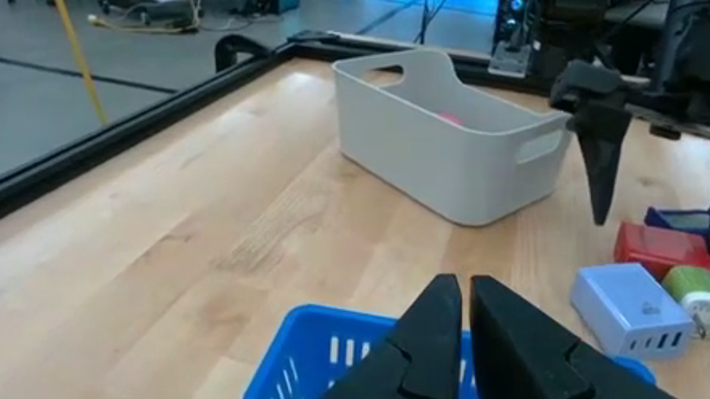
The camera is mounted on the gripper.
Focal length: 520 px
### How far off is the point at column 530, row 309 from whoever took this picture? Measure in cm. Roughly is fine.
Roughly 8cm.

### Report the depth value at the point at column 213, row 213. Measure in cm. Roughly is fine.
Roughly 41cm.

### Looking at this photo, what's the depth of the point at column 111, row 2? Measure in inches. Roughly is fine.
Roughly 180in.

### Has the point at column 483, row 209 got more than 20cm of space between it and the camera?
Yes.

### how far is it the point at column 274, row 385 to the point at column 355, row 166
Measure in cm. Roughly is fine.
Roughly 30cm.

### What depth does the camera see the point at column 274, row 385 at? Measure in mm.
Roughly 210mm.

